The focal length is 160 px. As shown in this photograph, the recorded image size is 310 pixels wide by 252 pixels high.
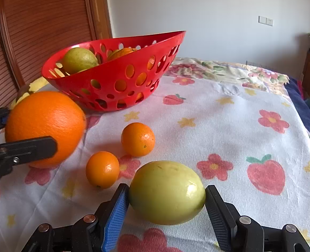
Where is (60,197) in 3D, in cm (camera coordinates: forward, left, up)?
(14.0, 10.1, -7.1)

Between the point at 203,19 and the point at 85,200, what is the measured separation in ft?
6.603

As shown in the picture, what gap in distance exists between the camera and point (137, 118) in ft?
0.756

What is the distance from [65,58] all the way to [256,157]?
1.079ft

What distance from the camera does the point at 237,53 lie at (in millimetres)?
1633

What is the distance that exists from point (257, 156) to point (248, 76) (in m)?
1.013

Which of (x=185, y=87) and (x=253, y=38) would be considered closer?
(x=185, y=87)

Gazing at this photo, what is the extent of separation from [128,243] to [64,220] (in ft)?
0.221

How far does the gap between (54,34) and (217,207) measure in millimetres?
1170

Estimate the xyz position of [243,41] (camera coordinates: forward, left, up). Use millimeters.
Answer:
(1507, -984, 1012)

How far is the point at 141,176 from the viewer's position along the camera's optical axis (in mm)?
102

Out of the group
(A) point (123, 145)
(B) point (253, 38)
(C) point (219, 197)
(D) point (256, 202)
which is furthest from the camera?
(B) point (253, 38)

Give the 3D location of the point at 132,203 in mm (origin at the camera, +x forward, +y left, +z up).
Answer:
(101, 16, -51)

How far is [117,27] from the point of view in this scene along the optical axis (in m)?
1.974

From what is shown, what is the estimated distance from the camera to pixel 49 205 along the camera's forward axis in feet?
0.437

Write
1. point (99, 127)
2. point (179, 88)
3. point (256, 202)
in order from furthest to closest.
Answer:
point (179, 88) > point (99, 127) > point (256, 202)

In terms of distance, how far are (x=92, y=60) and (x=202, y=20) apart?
5.970ft

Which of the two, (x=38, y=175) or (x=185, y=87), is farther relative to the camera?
(x=185, y=87)

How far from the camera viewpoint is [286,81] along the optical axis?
867mm

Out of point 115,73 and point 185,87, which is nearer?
point 115,73

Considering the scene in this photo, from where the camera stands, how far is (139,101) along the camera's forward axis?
25.5 cm

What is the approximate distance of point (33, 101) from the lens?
112mm

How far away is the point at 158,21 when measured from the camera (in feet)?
5.759
